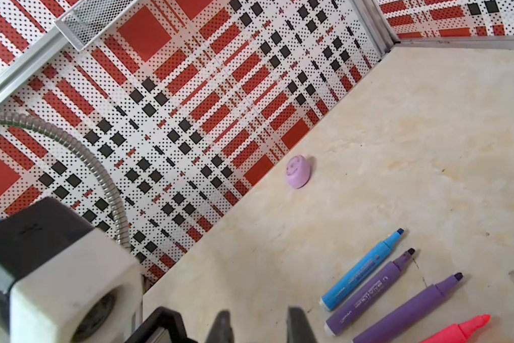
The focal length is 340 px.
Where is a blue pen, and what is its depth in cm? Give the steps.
Pixel: (380, 252)
Edges: (323, 307), (402, 229)
Apparent size = sqrt((402 - 323)^2 + (307 - 229)^2) = 111 px
Actual size ≈ 12.2 cm
Distance from the camera = focal length * actual size / apparent size = 340 * 12.2 / 111 = 37.4 cm
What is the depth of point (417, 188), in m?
0.427
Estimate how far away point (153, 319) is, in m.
0.176
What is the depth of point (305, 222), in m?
0.516
